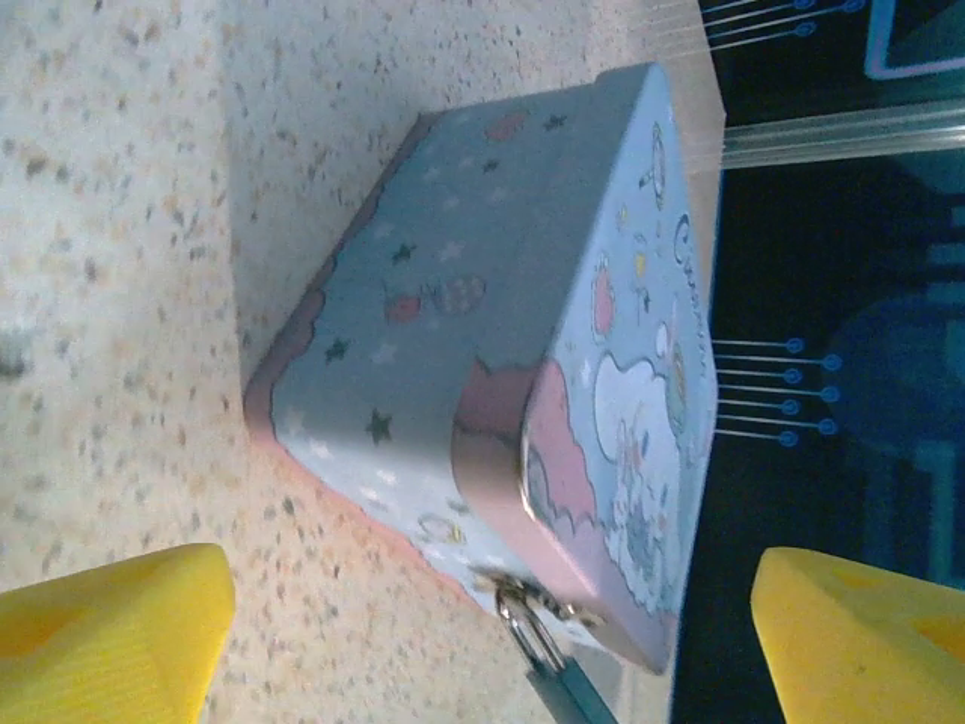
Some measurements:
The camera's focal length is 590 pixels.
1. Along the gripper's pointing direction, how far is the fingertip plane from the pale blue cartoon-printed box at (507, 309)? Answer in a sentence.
In the pointing direction, the distance still to close between the jaws and the pale blue cartoon-printed box at (507, 309) is 4.4 centimeters.
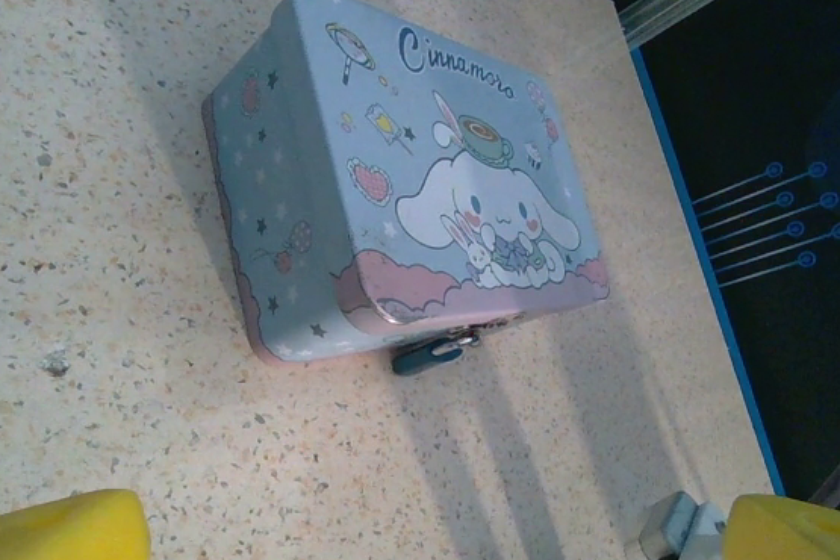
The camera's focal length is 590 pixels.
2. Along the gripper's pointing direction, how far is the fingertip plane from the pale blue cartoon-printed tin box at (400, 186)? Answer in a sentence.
In the pointing direction, the distance still to close between the jaws and the pale blue cartoon-printed tin box at (400, 186) is 14.0 centimeters.
